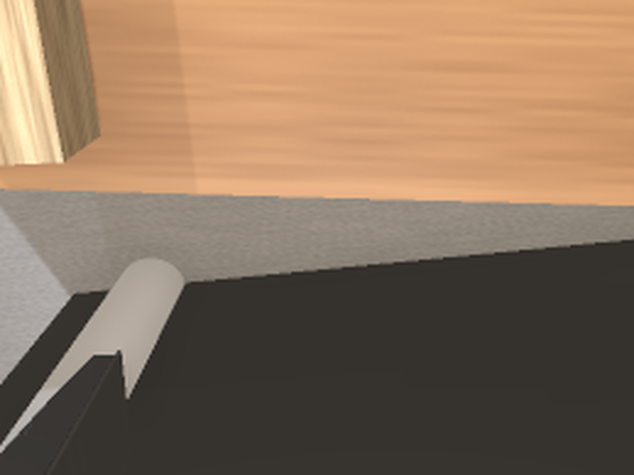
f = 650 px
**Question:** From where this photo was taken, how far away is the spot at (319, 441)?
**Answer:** 579 mm

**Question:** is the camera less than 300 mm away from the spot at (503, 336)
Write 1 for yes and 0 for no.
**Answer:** 0

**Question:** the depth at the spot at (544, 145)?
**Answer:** 189 mm

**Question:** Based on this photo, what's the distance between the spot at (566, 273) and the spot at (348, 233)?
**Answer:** 276 mm

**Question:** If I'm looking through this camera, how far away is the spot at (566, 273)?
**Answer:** 789 mm

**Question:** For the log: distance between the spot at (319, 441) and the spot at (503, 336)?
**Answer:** 230 mm

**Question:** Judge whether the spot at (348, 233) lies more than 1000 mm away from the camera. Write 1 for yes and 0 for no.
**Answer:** 0

